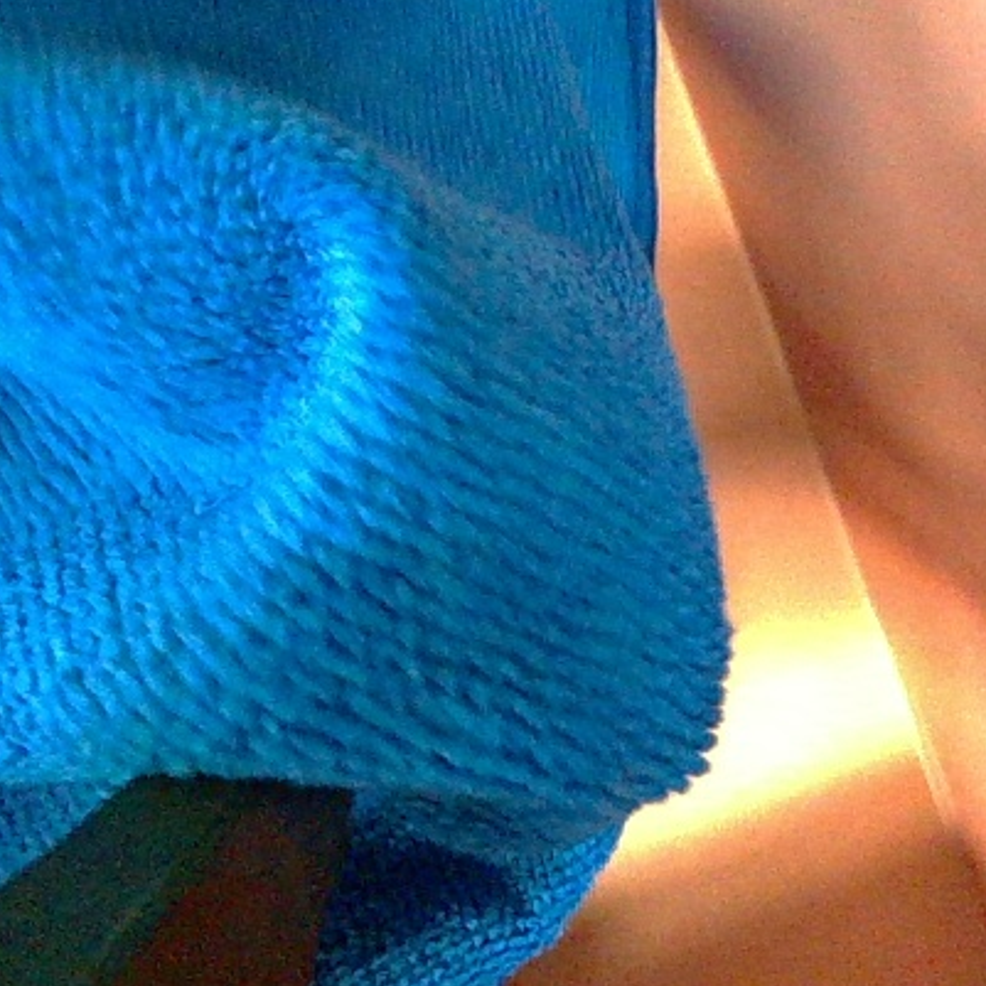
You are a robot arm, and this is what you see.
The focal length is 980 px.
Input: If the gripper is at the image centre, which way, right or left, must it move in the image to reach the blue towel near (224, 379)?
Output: Left
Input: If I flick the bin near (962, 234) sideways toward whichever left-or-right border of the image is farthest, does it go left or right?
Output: Left
